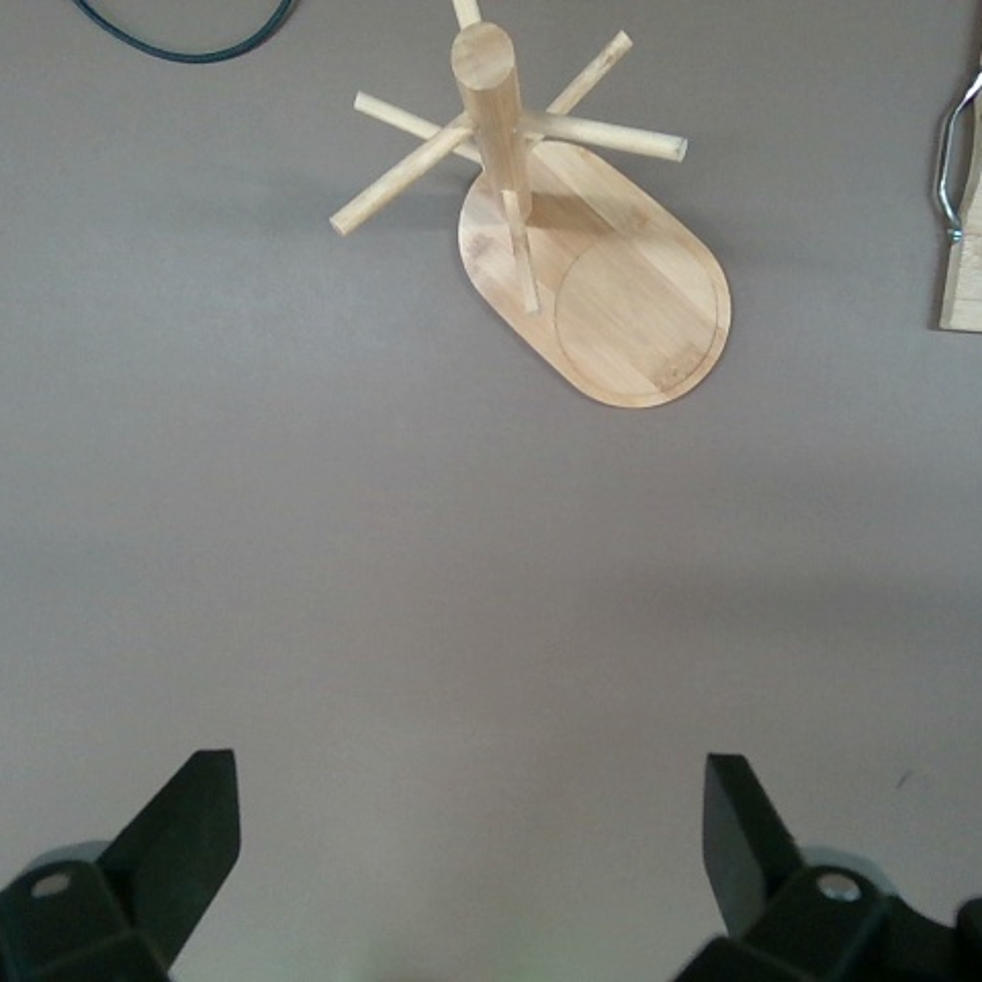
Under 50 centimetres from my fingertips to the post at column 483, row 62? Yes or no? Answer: Yes.
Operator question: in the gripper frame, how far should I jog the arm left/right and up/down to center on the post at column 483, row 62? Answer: Left: 0.3 centimetres; up: 21.3 centimetres.
